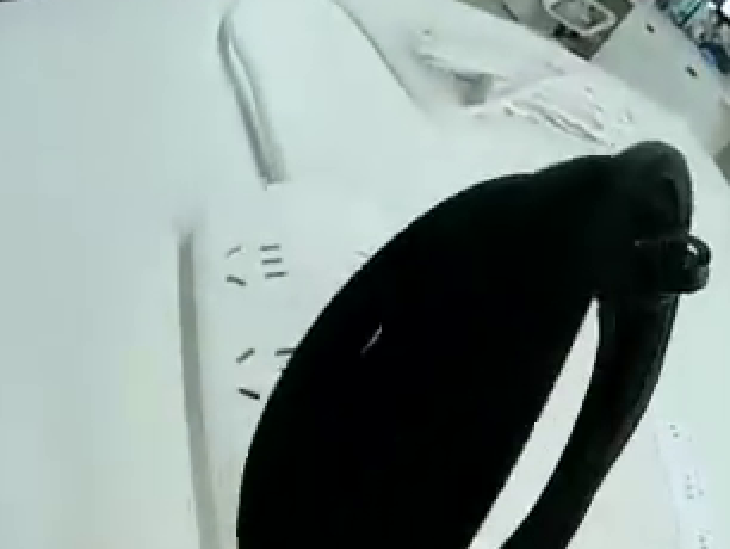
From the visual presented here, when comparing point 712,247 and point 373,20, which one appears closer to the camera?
point 373,20

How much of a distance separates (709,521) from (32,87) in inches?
20.62

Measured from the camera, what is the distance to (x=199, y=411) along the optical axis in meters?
0.18

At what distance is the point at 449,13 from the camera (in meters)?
0.56

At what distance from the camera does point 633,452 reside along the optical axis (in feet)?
0.85

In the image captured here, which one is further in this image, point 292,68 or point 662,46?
point 662,46

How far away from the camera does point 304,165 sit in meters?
0.28

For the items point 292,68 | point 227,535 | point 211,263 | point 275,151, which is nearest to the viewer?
point 227,535

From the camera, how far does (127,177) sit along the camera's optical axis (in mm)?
233

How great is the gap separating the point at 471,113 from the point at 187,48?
0.729 ft

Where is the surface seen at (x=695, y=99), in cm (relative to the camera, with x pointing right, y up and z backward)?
(171.7, 102.7, -214.8)

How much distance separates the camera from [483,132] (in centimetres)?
39.0

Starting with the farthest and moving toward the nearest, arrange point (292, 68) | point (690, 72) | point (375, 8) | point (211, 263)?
point (690, 72) > point (375, 8) > point (292, 68) > point (211, 263)

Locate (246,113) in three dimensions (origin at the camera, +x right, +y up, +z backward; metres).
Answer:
(-0.070, 0.101, -0.294)

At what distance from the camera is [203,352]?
17.4 centimetres

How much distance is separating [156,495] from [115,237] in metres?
0.12

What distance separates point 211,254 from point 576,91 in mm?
397

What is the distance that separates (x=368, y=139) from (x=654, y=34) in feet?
9.57

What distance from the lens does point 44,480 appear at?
0.461 ft

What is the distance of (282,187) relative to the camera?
0.22 meters

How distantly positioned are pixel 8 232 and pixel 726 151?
3100 mm

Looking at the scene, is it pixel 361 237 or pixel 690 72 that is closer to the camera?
pixel 361 237

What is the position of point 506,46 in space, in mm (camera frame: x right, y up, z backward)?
(172, 287, -562)
